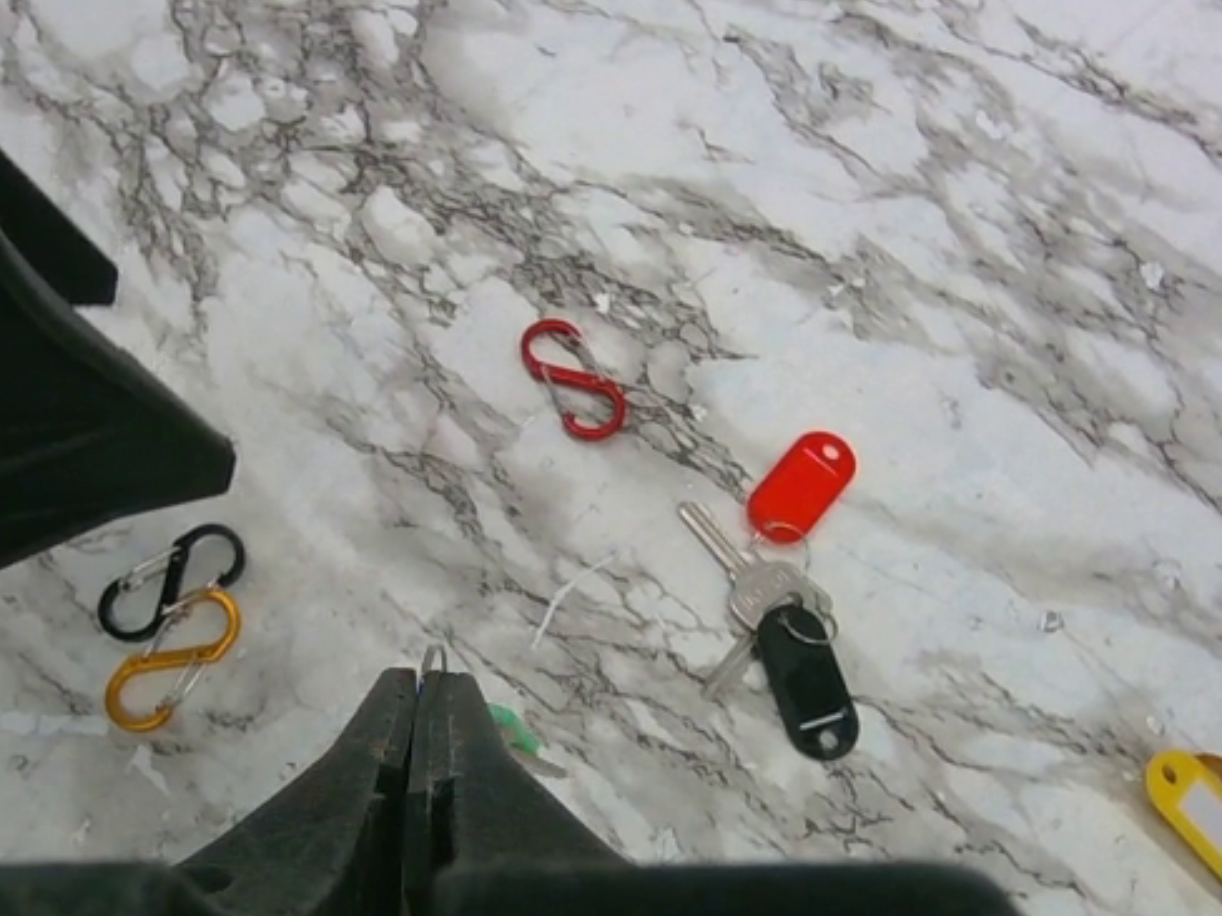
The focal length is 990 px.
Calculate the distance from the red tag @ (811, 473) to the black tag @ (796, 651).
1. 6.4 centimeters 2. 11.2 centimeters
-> 1
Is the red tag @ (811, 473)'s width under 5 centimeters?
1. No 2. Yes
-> 2
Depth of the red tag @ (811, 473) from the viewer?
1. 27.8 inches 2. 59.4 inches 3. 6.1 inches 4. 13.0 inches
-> 4
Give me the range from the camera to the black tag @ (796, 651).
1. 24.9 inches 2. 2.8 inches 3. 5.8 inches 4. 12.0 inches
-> 4
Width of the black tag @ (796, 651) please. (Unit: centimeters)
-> 2.1 centimeters
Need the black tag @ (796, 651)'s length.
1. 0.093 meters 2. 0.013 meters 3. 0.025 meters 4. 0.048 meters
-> 4
